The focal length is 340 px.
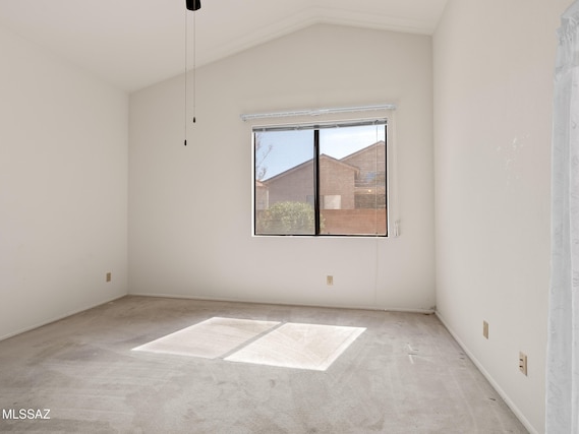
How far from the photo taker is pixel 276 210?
4.22m

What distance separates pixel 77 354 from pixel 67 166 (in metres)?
2.03

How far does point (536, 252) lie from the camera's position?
1.62 m

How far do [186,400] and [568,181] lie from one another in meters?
2.09

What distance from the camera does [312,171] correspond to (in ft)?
13.6

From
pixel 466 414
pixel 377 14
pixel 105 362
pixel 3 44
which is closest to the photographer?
pixel 466 414

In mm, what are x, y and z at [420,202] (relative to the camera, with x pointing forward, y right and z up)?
(3796, 1445, 157)

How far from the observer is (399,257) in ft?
12.6

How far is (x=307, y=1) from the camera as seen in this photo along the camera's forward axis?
3630mm

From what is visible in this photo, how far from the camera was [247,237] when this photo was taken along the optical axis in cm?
420

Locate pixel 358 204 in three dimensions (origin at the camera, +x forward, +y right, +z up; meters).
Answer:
(4.00, 0.80, 0.14)

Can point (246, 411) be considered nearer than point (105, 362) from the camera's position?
Yes

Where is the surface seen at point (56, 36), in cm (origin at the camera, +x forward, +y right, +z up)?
(321, -219, 170)

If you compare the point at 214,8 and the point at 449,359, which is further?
the point at 214,8

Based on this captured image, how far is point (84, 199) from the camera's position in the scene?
388cm

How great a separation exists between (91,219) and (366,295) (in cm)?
329

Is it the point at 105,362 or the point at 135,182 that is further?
the point at 135,182

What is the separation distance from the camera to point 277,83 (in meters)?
4.17

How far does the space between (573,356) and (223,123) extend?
397 cm

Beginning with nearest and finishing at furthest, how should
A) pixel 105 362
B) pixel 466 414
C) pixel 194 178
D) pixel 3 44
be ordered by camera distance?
1. pixel 466 414
2. pixel 105 362
3. pixel 3 44
4. pixel 194 178

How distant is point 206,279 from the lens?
4.33 m

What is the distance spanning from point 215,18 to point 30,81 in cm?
187

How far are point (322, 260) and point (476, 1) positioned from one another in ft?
8.98
